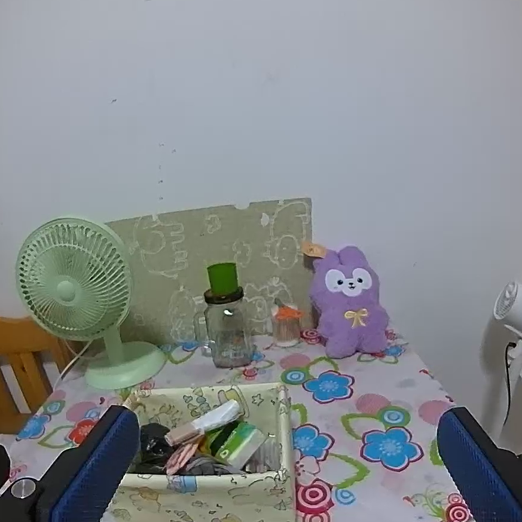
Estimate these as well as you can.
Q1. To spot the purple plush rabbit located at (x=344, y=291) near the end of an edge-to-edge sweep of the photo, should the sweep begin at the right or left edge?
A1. Left

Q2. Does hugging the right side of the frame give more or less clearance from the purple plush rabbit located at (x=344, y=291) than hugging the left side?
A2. Less

